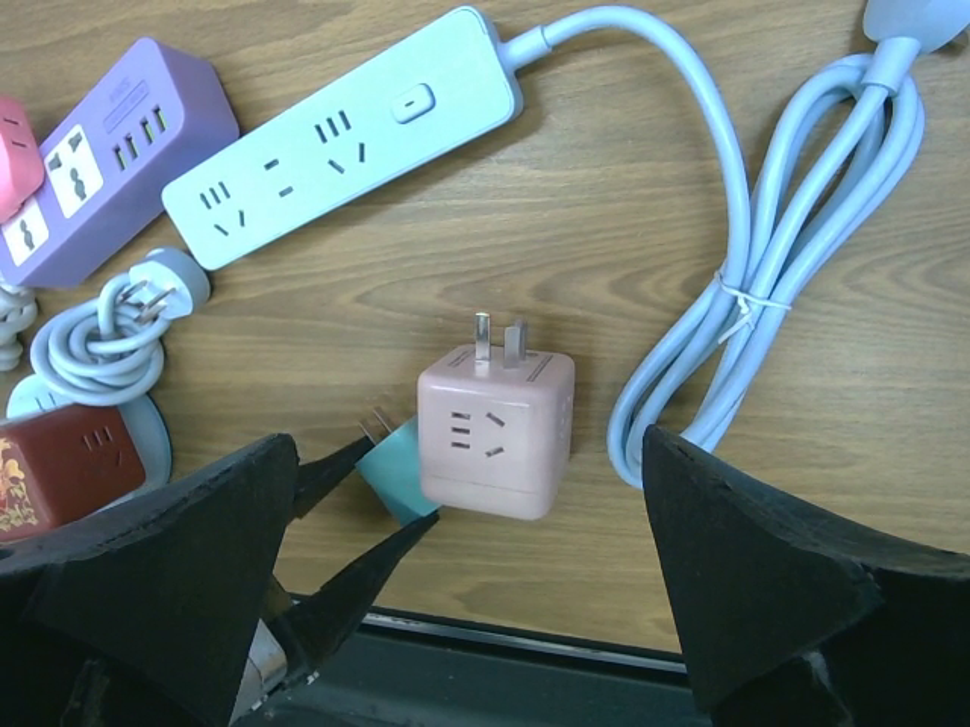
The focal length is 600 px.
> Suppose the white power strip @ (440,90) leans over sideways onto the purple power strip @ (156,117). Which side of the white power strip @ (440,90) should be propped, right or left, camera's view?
left
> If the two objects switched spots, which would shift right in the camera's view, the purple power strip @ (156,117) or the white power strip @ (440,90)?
the purple power strip
